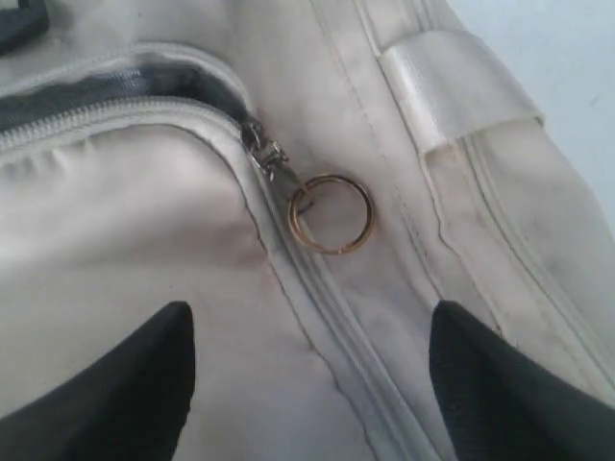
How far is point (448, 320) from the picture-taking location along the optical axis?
10.5 cm

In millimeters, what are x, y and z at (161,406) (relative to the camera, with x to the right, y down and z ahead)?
(-29, 40, 96)

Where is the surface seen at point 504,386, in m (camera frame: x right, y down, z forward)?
(0.033, 0.030, 0.080)

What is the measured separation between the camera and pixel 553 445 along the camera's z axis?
0.210 feet

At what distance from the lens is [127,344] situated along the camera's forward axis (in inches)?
3.66

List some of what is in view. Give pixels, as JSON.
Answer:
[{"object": "brass ring", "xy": [295, 219]}]

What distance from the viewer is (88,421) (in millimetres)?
68

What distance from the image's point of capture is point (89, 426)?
6.7 cm

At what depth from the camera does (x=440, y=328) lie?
0.360 ft

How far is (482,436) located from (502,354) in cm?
1.6

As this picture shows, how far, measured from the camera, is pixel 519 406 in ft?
0.245

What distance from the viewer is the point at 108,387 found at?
78mm
